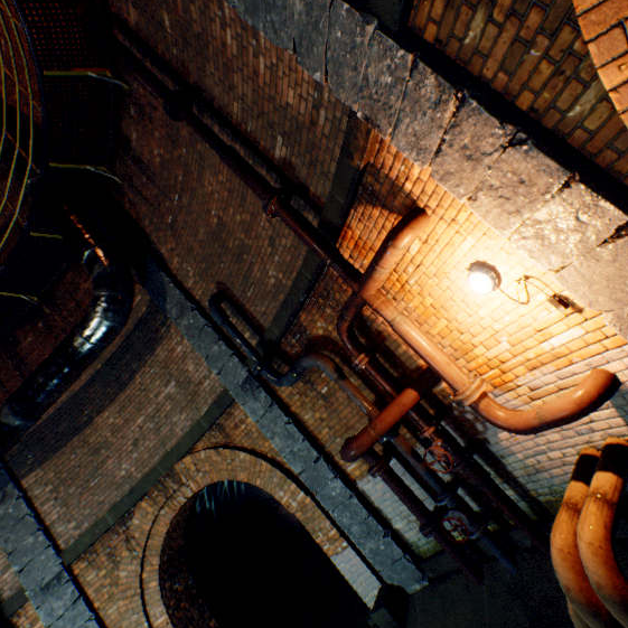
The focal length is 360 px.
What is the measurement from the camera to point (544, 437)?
11.9ft

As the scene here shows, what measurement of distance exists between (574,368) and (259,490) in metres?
12.5

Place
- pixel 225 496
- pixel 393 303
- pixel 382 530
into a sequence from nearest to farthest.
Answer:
pixel 393 303
pixel 382 530
pixel 225 496

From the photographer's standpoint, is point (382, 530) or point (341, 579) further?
point (341, 579)

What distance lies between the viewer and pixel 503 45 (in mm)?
1859

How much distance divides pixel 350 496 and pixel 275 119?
557 centimetres

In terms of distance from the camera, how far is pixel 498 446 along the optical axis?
4145 millimetres

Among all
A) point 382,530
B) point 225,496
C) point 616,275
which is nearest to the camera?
point 616,275

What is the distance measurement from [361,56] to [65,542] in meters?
9.71

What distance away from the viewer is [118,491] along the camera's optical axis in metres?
7.73

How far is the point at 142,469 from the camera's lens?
7.71 meters

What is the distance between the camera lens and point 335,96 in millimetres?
3130

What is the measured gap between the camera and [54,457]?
8.02 metres

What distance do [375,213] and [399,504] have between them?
4.51 meters

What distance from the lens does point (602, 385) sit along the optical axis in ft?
8.81

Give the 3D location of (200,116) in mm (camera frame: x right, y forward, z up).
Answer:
(-1596, 5049, 2805)

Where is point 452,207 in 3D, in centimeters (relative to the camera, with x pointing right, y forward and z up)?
(116, 290, 89)

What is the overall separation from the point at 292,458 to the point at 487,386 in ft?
12.3

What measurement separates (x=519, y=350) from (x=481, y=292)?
0.73m

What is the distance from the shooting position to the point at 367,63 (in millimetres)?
2407

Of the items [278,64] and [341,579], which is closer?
[278,64]

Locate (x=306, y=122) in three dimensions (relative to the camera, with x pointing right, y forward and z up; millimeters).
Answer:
(-75, 3631, 1986)
